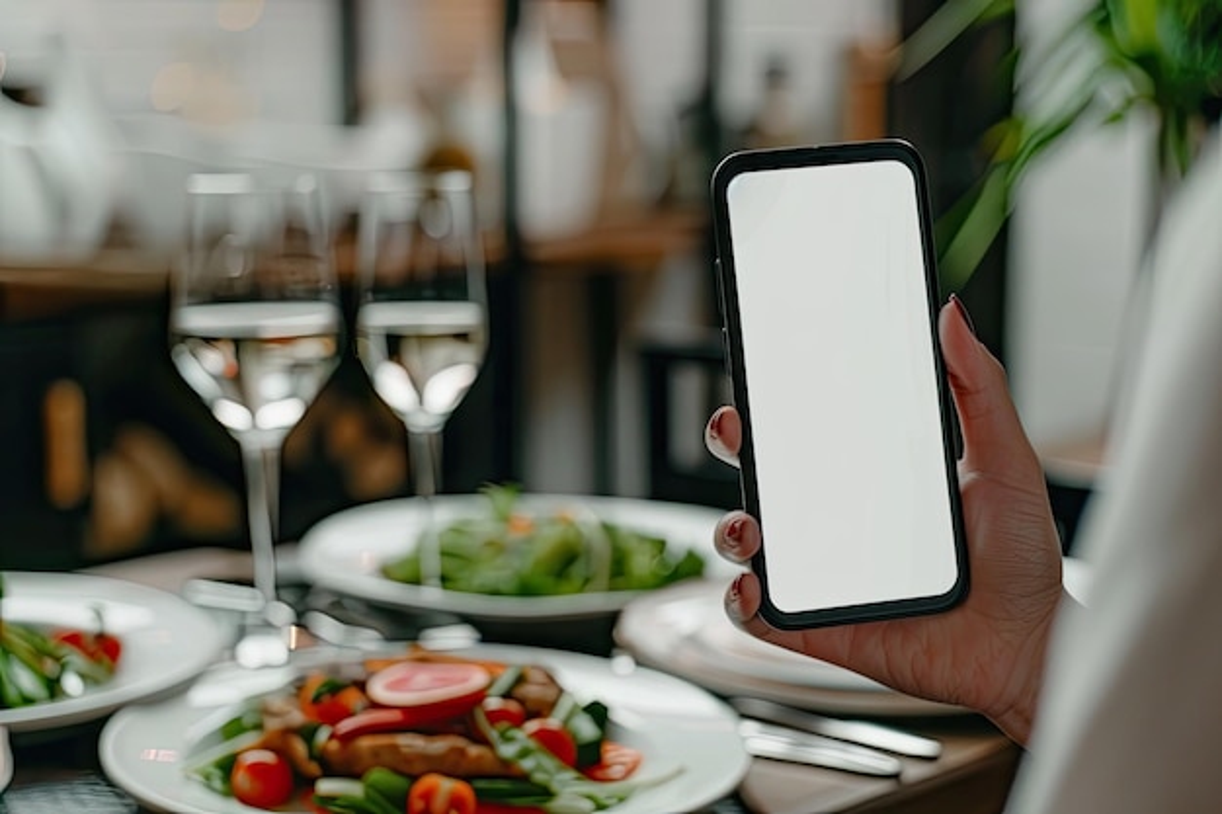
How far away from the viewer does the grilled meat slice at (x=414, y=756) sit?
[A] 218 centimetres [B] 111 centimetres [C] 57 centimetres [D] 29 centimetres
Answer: B
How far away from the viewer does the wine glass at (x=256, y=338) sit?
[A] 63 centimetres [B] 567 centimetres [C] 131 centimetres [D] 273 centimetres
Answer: C
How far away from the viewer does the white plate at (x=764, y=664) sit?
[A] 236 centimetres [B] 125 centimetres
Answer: B
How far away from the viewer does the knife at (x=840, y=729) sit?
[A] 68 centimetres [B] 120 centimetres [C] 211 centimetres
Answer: B
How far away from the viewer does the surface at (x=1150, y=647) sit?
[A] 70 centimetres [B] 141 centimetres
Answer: A
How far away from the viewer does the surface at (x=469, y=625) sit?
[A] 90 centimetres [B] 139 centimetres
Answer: B
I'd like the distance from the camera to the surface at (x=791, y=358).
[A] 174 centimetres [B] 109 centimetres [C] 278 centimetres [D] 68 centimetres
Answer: B
